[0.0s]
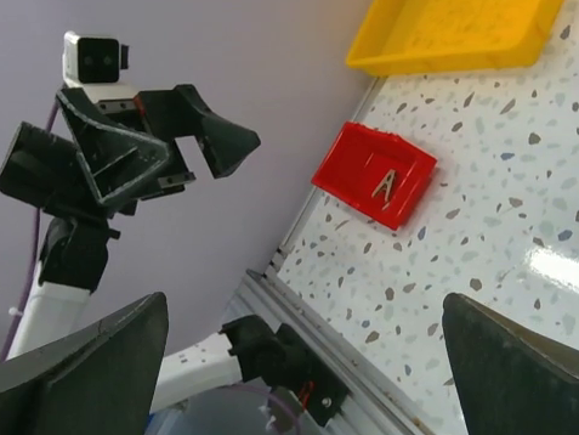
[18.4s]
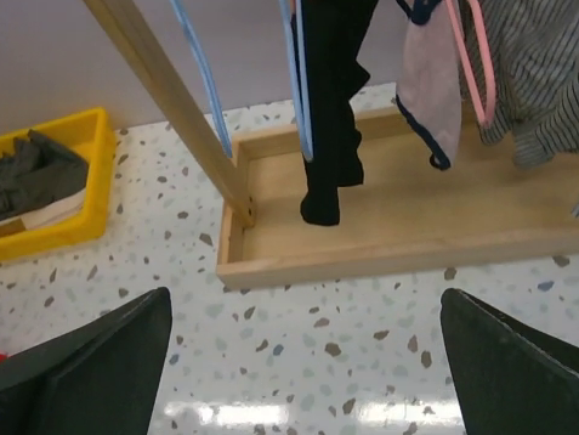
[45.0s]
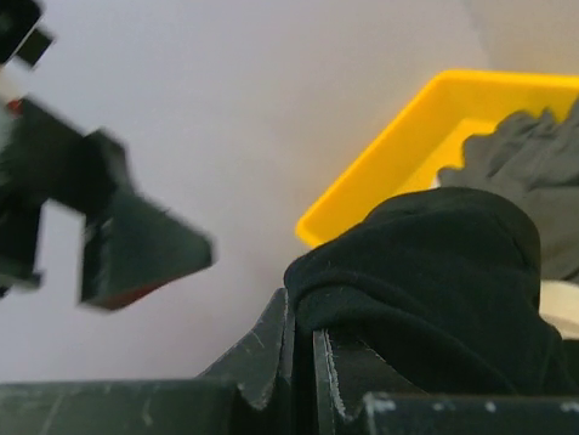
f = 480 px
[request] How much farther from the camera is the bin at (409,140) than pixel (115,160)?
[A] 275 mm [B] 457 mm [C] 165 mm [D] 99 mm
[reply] [A]
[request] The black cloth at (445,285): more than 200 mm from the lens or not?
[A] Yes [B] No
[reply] [B]
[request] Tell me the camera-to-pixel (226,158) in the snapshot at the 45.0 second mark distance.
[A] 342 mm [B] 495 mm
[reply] [B]
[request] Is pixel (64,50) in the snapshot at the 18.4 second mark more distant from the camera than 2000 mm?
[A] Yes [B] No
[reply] [B]
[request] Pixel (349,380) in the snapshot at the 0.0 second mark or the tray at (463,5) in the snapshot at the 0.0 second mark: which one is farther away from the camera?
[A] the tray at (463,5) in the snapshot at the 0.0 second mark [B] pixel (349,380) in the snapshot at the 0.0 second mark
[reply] [A]
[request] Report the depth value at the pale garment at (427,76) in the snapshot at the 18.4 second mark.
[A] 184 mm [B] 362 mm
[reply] [B]
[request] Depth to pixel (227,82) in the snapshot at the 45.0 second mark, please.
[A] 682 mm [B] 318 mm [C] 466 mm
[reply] [C]
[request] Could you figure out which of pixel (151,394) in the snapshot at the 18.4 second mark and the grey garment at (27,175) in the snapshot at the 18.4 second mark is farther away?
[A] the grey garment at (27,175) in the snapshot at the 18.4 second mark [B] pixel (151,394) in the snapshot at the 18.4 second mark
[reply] [A]
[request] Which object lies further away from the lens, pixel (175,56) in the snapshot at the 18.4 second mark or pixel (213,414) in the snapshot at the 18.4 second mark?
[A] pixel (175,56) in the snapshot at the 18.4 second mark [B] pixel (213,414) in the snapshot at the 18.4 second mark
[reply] [A]
